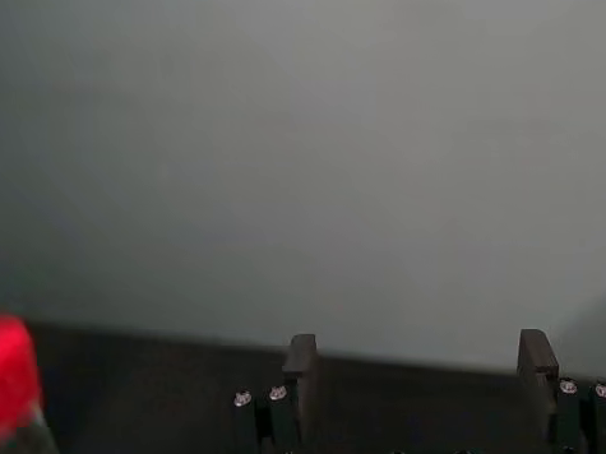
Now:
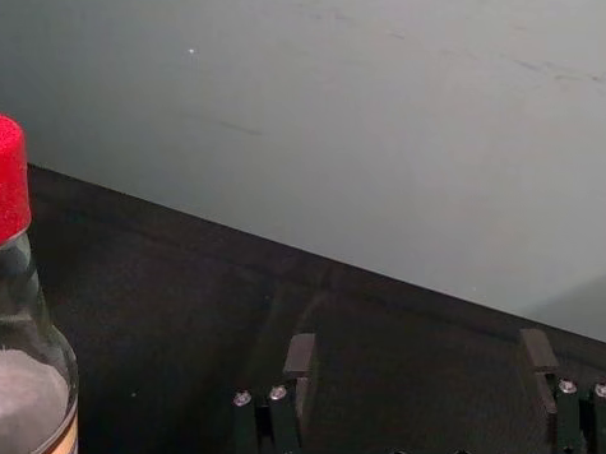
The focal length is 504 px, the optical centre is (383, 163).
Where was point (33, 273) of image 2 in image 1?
[47, 431]
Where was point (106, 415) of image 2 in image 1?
out of view
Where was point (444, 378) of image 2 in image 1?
[437, 445]
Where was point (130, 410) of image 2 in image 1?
out of view
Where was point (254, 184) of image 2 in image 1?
[253, 290]
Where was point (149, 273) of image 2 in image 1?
[158, 402]
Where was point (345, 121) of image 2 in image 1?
[325, 215]
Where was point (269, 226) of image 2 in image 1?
[275, 327]
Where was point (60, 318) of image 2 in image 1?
out of view
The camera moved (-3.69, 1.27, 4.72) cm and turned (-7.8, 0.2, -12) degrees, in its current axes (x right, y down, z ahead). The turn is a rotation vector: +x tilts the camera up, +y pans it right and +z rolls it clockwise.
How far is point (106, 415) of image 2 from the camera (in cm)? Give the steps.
In image 1: out of view, so can't triangulate
Depth ≈ 23.6 cm
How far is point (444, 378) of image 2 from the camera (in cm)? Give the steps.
In image 1: (437, 445)
Lens distortion: small
With the camera's turn undone = (437, 445) rotated by (7.8, -0.2, 12) degrees = (383, 366)
Parallax in x = 383 - 444 = -61 px
Pixels from centre = 383 - 383 = 0 px
Depth = (focal length * move right - pixels from centre * move ahead) / parallax = (504 * (-3.69) - 0 * 4.72) / (-61) = (-1859.76 - 0) / (-61) = -1859.76 / (-61) = 30.5 cm
